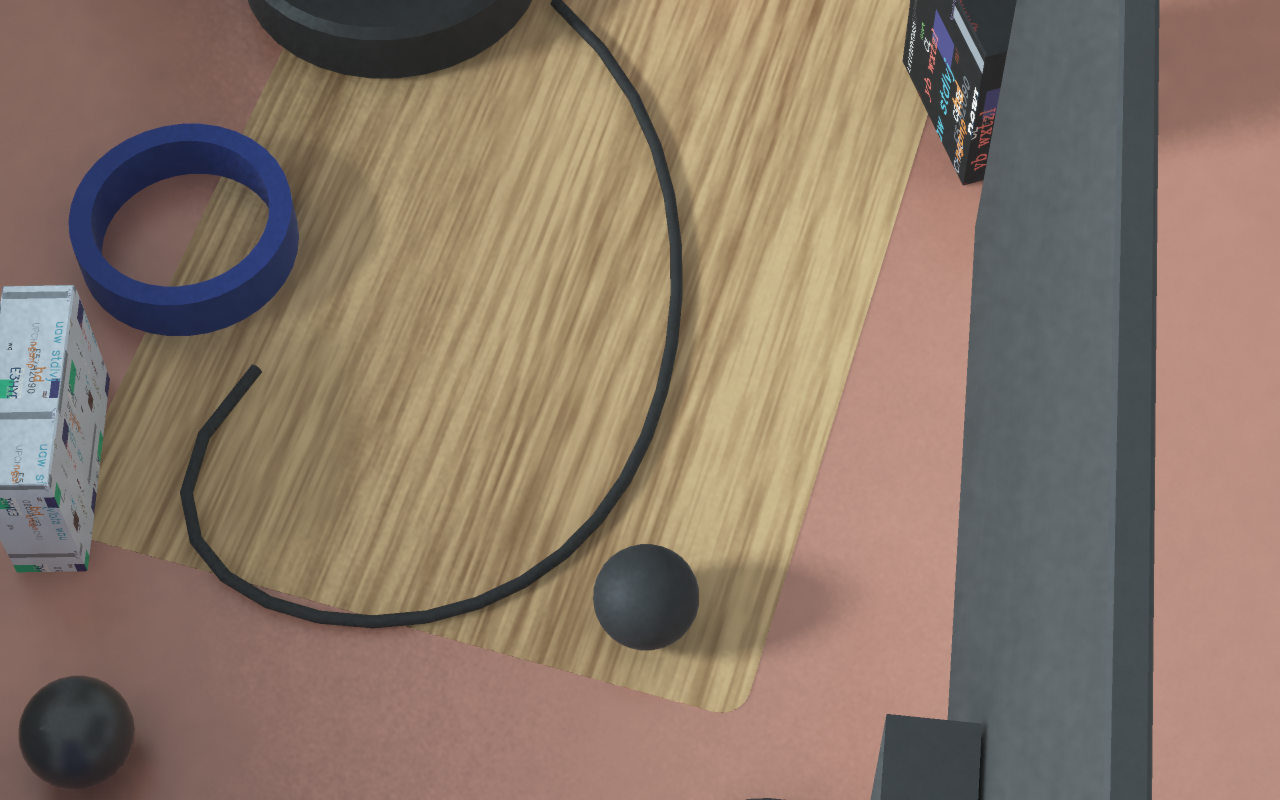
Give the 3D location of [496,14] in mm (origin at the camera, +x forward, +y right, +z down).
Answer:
(1098, -64, -173)

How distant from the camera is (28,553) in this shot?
3.168ft

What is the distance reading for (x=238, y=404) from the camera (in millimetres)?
1019

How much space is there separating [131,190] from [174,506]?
0.523ft

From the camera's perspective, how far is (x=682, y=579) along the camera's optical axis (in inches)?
36.81

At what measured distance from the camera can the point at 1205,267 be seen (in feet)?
3.445

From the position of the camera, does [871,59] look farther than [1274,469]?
Yes

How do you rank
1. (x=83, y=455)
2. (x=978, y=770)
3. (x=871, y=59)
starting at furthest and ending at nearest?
(x=871, y=59) → (x=83, y=455) → (x=978, y=770)

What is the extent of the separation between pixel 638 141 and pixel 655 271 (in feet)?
0.230

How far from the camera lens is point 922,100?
1.095m

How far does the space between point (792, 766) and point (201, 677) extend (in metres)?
0.233

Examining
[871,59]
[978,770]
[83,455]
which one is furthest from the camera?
[871,59]

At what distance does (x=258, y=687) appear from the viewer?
37.53 inches

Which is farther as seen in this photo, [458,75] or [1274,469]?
[458,75]

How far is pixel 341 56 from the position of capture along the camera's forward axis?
1093 mm

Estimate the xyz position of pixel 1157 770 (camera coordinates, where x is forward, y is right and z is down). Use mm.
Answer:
(931, 197, 141)

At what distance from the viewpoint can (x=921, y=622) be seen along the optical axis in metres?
0.965

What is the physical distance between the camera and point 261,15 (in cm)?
110.9

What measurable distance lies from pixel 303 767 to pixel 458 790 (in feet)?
0.199

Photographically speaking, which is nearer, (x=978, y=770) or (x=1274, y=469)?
(x=978, y=770)

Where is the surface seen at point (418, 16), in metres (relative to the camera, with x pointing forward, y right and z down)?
(1.081, -0.098, -0.170)

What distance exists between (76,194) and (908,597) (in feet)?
1.290

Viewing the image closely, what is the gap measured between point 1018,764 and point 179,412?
1.805ft
